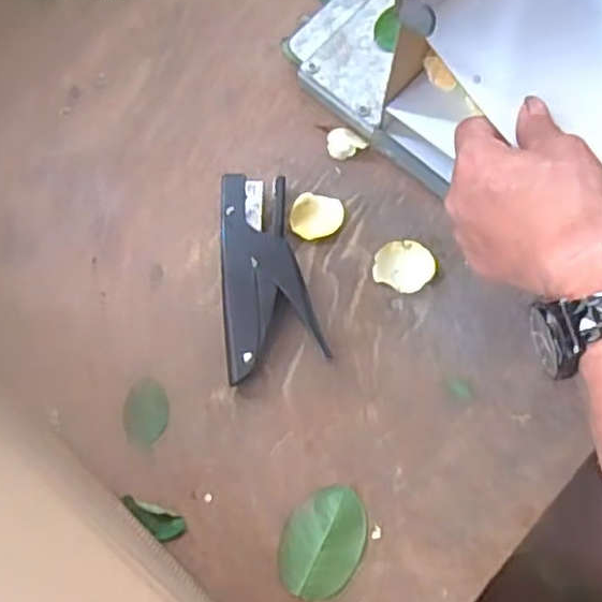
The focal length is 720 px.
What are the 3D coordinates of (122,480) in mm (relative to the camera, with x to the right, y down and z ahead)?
(-125, 125, 500)

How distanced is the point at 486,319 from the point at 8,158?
1.292 feet

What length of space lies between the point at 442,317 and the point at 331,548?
0.18m

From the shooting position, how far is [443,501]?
50.0 centimetres

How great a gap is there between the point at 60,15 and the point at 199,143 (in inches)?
6.88

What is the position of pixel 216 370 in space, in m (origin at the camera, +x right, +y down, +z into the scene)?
(-0.062, 0.051, 0.524)

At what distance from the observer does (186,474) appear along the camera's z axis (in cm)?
50.5

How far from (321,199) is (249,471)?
0.21 metres

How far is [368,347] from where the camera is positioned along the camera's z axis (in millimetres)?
526

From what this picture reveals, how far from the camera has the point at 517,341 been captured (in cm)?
52.6

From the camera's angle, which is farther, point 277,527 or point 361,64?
point 361,64

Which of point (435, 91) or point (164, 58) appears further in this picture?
point (164, 58)

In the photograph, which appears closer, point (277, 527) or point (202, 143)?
point (277, 527)

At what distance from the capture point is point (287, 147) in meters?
0.56

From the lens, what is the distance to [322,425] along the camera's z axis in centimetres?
51.2

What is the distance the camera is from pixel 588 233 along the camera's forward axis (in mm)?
352

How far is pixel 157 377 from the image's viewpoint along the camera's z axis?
525 millimetres

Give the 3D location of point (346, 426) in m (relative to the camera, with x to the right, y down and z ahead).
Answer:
(0.032, 0.089, 0.512)

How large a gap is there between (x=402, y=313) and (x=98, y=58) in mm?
325

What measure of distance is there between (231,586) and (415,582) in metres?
0.12

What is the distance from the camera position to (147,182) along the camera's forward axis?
550mm
